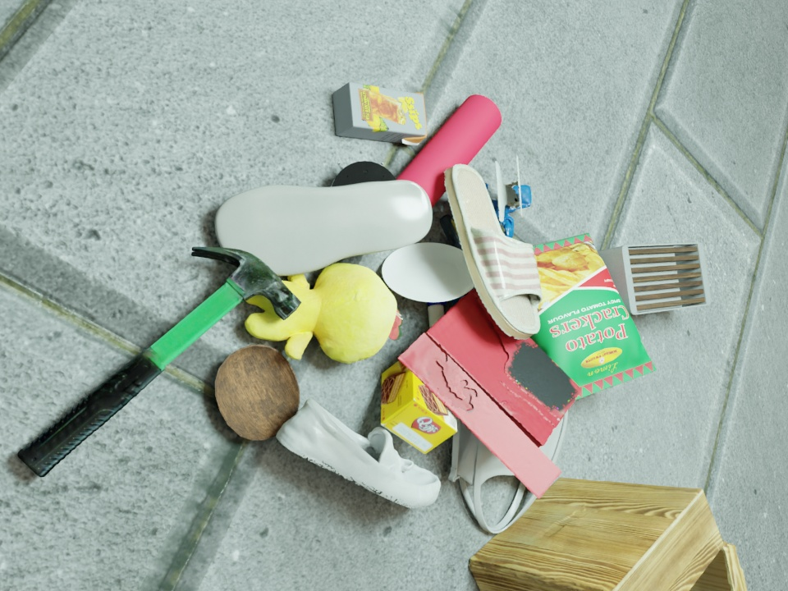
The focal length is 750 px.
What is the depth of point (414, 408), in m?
0.976
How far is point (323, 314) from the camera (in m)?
0.906
